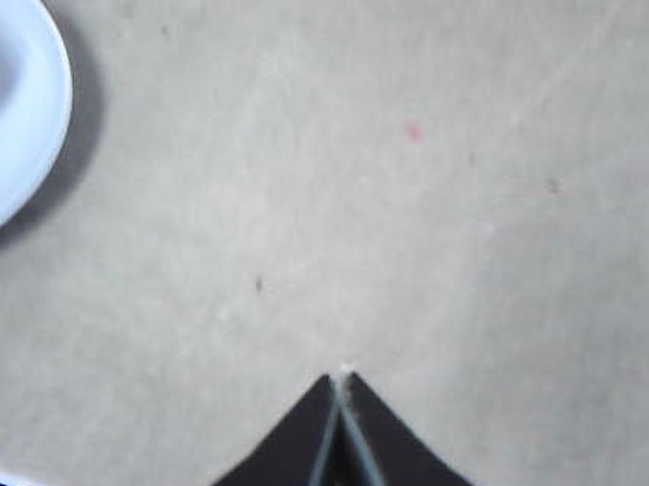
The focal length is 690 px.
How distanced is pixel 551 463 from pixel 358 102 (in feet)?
0.764

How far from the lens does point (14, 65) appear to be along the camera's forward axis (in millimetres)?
406

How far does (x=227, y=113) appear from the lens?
0.412m

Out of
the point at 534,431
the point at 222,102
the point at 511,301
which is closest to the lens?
the point at 534,431

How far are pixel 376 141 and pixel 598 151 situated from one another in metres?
0.140

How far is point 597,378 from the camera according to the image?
0.378 meters

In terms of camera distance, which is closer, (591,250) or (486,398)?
(486,398)

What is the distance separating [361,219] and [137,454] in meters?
0.171

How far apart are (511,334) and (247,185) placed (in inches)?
6.69

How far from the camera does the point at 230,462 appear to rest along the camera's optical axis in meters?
0.343

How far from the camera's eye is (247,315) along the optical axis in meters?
0.370

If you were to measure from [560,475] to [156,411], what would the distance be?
0.688 ft

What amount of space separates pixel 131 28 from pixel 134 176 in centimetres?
9.8

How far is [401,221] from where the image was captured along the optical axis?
0.400 m

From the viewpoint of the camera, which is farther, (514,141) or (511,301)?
(514,141)

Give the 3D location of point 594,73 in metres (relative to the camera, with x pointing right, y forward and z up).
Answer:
(0.175, 0.451, 0.110)

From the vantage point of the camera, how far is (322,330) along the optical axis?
372 millimetres

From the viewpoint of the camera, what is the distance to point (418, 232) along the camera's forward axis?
0.398m

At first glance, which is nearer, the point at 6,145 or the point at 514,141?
the point at 6,145

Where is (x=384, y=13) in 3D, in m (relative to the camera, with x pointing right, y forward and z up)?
(0.039, 0.450, 0.148)

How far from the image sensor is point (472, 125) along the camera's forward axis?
1.405ft

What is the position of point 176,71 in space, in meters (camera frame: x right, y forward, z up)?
(-0.088, 0.418, 0.102)

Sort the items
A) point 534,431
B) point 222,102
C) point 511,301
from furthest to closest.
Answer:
point 222,102, point 511,301, point 534,431
